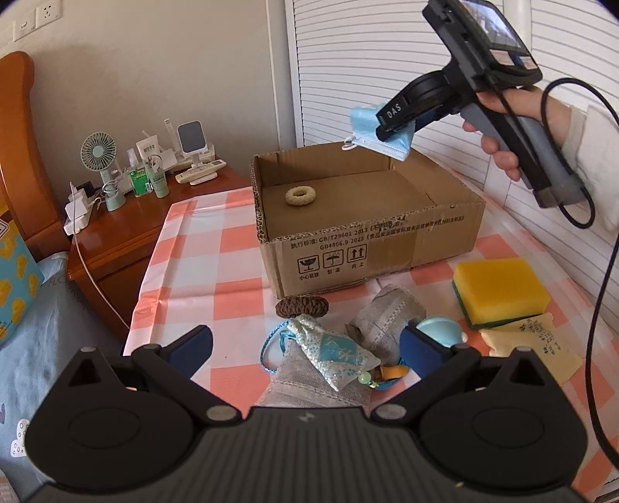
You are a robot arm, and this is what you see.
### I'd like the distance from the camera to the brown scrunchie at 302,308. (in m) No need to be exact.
About 0.25 m

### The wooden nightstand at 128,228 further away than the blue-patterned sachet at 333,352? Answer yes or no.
Yes

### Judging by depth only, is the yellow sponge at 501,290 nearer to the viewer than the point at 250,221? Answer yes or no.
Yes

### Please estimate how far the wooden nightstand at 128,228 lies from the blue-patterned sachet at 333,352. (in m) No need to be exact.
About 0.55 m

